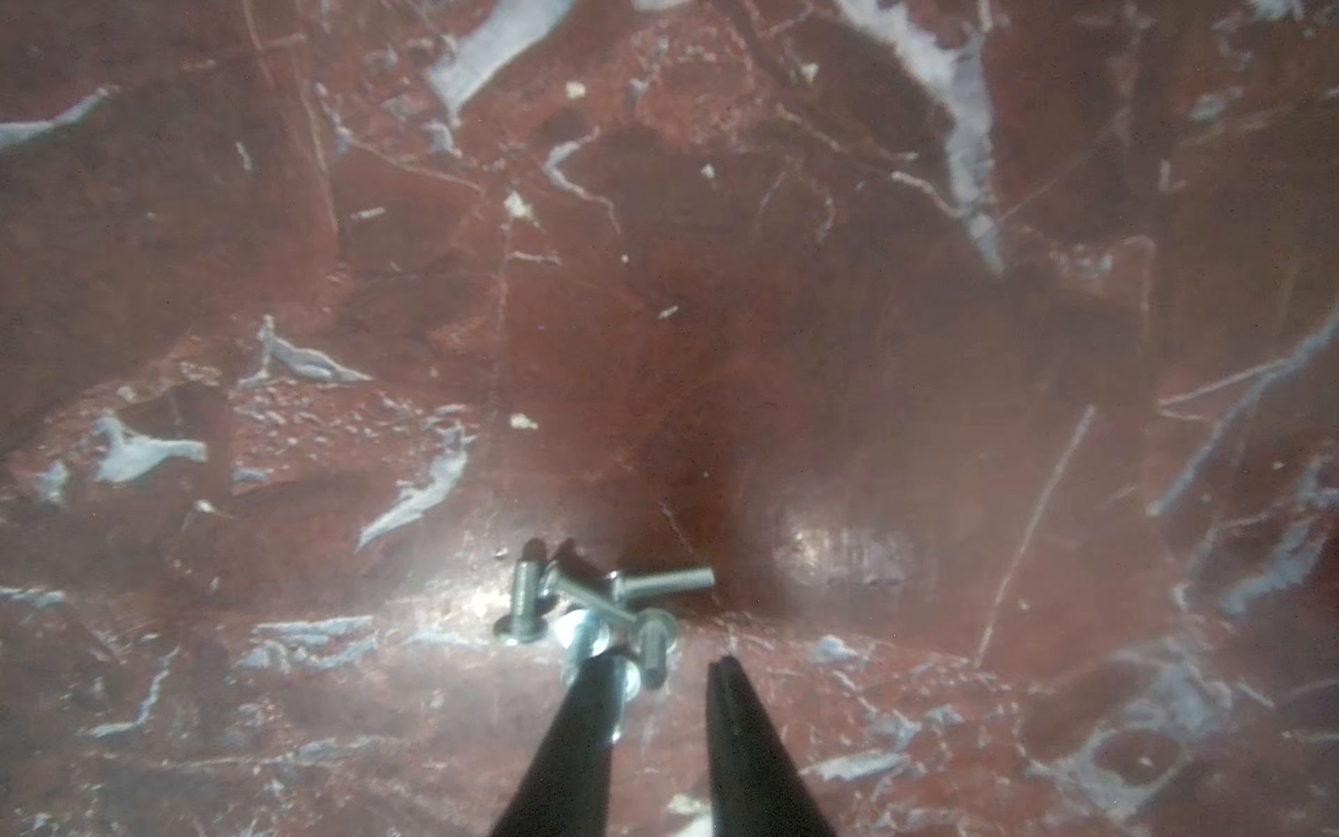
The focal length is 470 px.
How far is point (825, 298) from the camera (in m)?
0.094
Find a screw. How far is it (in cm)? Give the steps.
Position in the image: (630, 588)
Endpoints: (610, 589), (714, 576)
Apparent span = √((714 − 610)² + (589 − 576)²) = 105 px
Actual span ≈ 2.3 cm
Distance from the camera = focal length × actual span / apparent span = 470 × 2.3 / 105 = 10.3 cm
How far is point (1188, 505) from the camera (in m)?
0.102
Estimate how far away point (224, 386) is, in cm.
10.0
